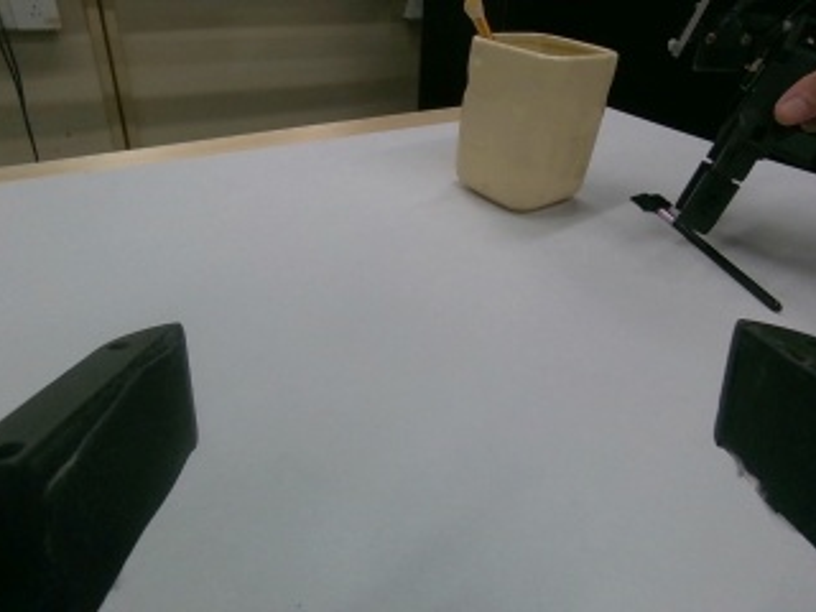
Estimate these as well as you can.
Input: Hey, how wide's the cup near (541, 75)? Answer in a sentence.
Output: The real-world width of the cup near (541, 75) is close to 9.7 cm.
